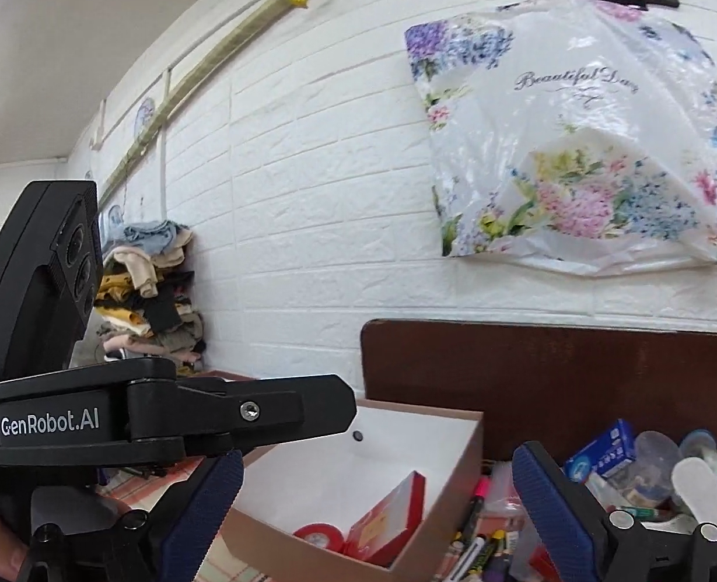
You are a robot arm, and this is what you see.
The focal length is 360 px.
Taking the spot at (x=618, y=368) as the reference, the spot at (x=244, y=53) is farther away by thirty-three centimetres.
The depth at the spot at (x=567, y=144) is thirty-four centimetres.
The spot at (x=647, y=366) appears at a camera distance of thirty-six centimetres.
The spot at (x=151, y=298) is farther from the camera than the spot at (x=469, y=297) by twenty-four centimetres.
A string stretched from the spot at (x=244, y=53) to the spot at (x=277, y=104) would measure twenty-three centimetres.
Going straight from the spot at (x=647, y=366) to the spot at (x=618, y=368) covers four centimetres.
The camera is separated from the spot at (x=277, y=104) by sixty-seven centimetres.
